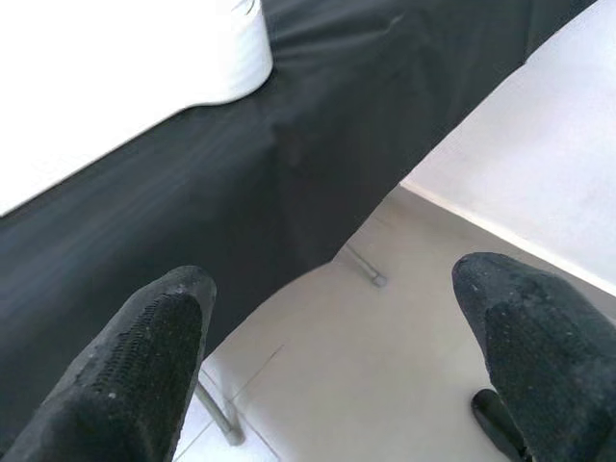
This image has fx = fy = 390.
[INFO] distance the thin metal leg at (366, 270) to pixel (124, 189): 77.8 cm
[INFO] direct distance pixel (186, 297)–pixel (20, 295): 16.5 cm
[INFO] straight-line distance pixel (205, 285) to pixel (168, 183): 15.2 cm
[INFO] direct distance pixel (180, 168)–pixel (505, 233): 93.1 cm
